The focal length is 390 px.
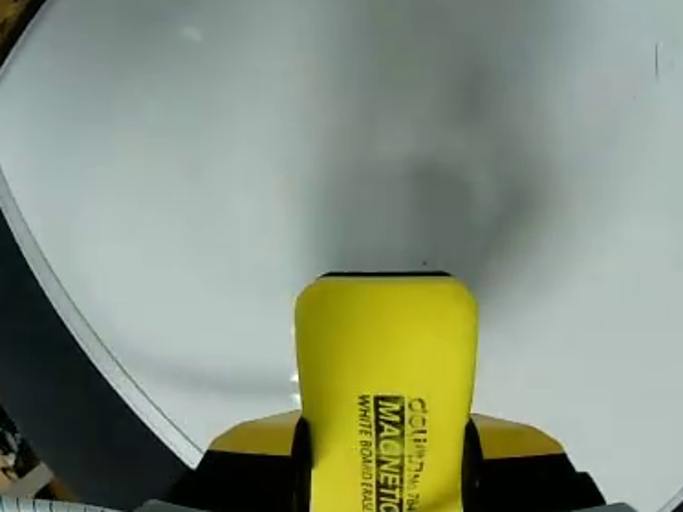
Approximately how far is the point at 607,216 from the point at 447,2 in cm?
12.7

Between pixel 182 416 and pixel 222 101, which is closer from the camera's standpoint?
pixel 222 101

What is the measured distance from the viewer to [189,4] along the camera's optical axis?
6.34 inches

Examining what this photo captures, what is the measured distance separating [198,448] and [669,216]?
0.932 feet

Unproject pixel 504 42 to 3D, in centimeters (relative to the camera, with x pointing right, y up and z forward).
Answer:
(7.2, 9.9, 14.6)

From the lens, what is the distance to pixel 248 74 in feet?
0.53

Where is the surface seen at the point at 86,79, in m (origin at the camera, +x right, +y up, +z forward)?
(-0.152, 0.101, 0.173)

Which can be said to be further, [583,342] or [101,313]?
[101,313]

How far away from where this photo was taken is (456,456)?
0.304 ft

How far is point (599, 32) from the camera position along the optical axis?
0.14m

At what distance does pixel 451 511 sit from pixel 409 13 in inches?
7.73

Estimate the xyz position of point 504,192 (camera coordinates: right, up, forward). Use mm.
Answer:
(70, 28, 155)

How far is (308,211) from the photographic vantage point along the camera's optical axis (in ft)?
0.54

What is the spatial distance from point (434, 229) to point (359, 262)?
0.115 feet

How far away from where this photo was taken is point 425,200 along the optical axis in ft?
0.52

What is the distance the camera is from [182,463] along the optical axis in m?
0.19

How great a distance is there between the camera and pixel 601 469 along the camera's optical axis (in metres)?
0.17

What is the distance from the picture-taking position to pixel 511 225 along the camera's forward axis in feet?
0.51

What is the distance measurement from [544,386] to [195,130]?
0.687 ft

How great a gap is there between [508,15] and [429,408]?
17.1cm
